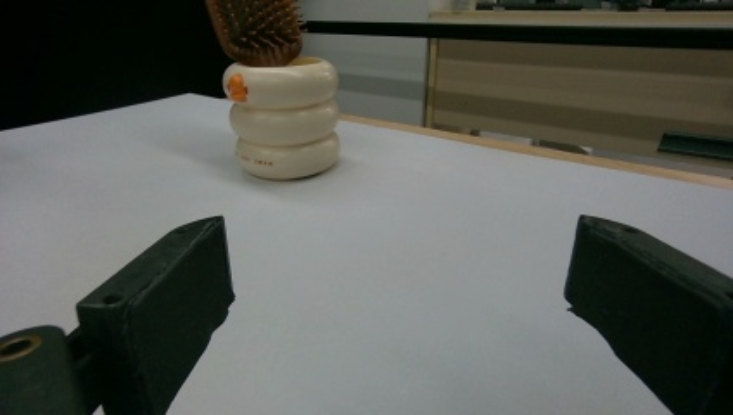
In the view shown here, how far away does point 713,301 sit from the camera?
0.201 ft

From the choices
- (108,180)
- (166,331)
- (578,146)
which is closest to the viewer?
(166,331)

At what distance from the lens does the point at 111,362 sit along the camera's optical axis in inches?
2.33

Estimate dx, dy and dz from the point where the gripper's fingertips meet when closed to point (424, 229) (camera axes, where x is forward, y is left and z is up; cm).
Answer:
(16.3, -3.4, -1.0)

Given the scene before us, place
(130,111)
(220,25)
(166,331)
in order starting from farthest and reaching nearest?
(130,111) > (220,25) > (166,331)

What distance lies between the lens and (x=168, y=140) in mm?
456

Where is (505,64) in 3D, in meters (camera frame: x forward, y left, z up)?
(1.341, -0.501, 0.509)

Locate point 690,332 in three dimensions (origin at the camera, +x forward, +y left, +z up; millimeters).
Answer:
(65, -56, -22)

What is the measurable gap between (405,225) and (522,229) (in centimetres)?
8.6

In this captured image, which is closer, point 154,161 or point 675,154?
point 154,161

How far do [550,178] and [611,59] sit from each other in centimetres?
109.4

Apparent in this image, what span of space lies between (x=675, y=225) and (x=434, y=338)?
0.219 metres

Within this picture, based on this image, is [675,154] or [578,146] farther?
[578,146]

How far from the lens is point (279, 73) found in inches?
12.02

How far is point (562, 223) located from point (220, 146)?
365mm

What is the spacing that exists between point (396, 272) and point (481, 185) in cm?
14.9

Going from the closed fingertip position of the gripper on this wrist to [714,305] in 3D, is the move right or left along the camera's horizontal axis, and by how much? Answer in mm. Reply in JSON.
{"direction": "right", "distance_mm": 48}

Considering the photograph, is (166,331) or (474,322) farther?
(474,322)

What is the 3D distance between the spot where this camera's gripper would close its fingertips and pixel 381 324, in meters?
0.097

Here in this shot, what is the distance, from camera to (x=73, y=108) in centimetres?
87.2

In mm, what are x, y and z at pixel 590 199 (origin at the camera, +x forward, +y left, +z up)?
(313, -188, 6)

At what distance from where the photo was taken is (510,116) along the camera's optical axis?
1418 mm

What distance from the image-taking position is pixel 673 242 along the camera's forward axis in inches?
10.05

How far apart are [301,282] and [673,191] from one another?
0.329 meters

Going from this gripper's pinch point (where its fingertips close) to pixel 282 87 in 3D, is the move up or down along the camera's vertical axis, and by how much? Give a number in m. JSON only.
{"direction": "up", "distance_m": 0.104}

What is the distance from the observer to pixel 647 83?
3.746 feet

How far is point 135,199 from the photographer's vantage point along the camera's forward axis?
12.48 inches
